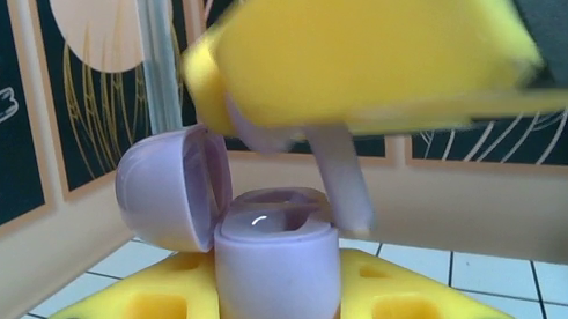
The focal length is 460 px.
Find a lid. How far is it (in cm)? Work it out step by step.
Pixel: (175, 191)
Edge pixels: (174, 132), (174, 250)
Apparent span = 250 - 132 = 118 px
Real span ≈ 2.0 cm
Distance = focal length * real span / apparent span = 460 * 2.0 / 118 = 7.8 cm
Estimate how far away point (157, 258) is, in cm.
69.4
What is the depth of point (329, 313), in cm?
6.7
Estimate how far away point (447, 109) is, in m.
0.068
